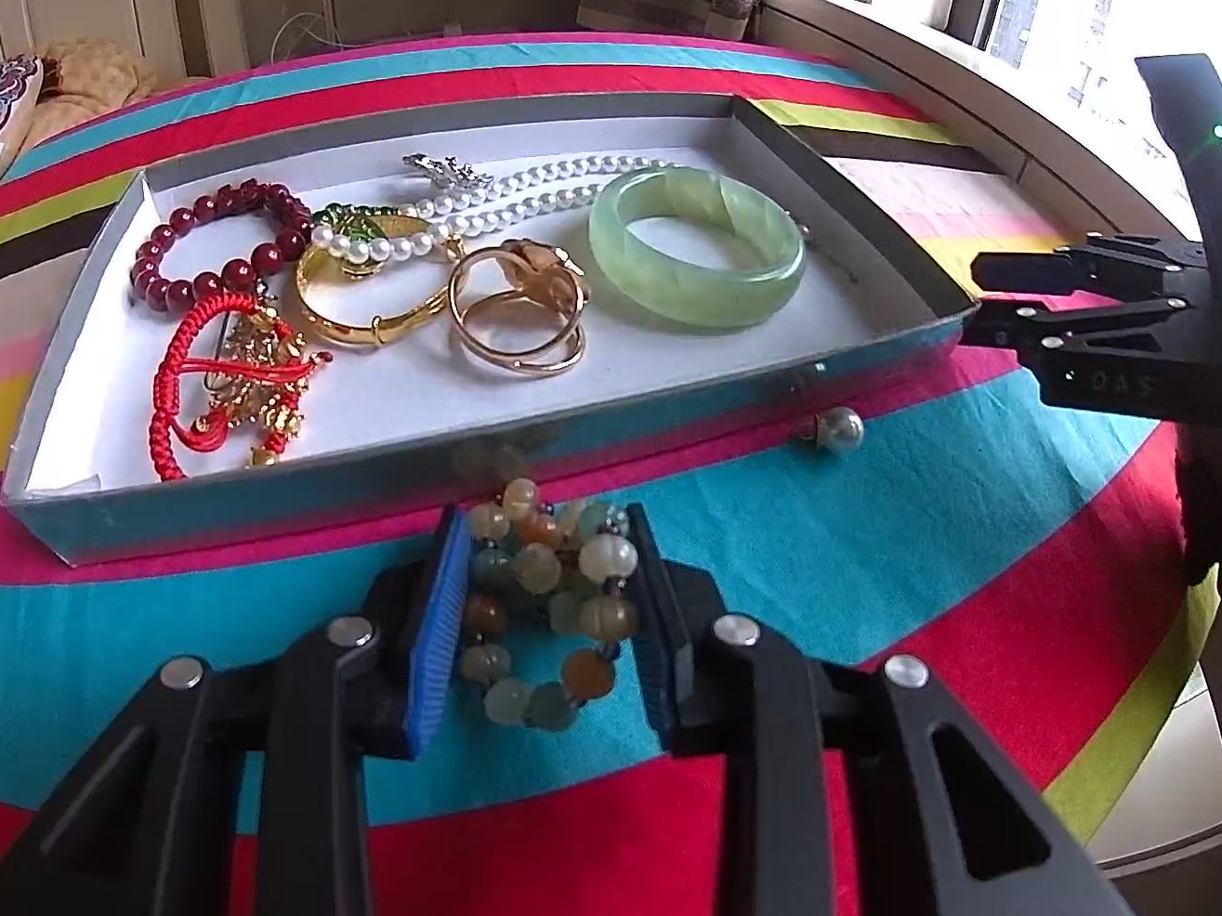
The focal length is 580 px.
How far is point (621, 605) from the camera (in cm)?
9.7
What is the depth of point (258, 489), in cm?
10.8
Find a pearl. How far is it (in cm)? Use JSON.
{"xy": [605, 558], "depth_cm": 9.8}
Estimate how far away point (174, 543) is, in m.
0.117
